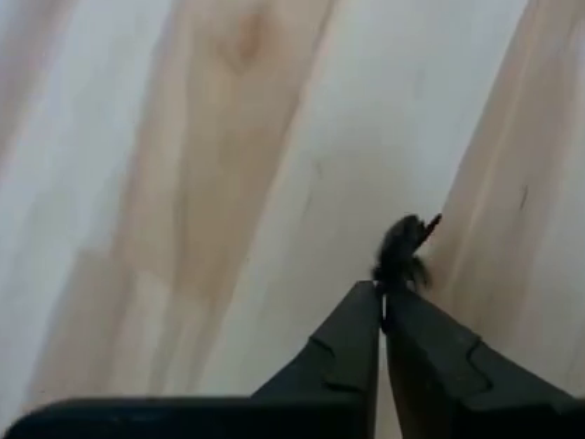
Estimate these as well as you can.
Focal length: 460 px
> How much is the distance from the surface at (34, 258) to the small black trinket seen at (406, 248)?
The distance is about 10.1 centimetres.
> Please report the distance between the lens and the small black trinket seen at (406, 248).
Looks like 11.5 centimetres.
> At what distance from the camera does the surface at (446, 312) appear?
Looks like 11.7 centimetres.
> Camera distance of the surface at (75, 90)?
12.7 centimetres.
> please estimate depth for the surface at (76, 183)
Around 12.8 centimetres.
> For this image, determine the depth of the surface at (112, 390).
Around 13.0 centimetres.
> How far off is the surface at (536, 197) from whoever took this picture?
About 11.2 centimetres from the camera.
